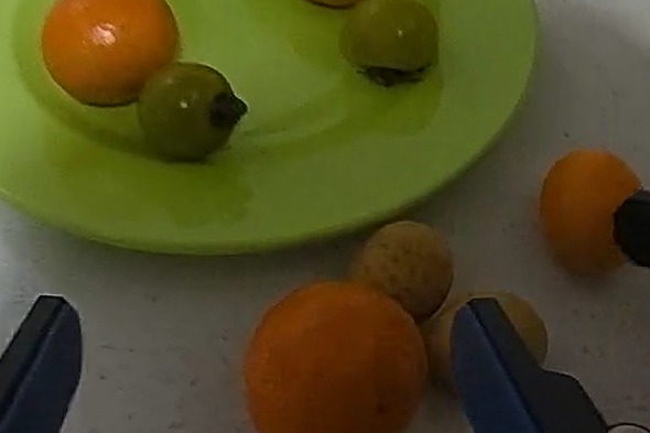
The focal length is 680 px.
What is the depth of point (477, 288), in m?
0.176
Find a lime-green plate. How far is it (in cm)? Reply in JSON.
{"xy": [331, 153], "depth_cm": 19.3}
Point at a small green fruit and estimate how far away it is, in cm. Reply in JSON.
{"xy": [191, 108], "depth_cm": 18.2}
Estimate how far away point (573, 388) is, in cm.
8.4
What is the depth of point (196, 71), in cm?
18.6
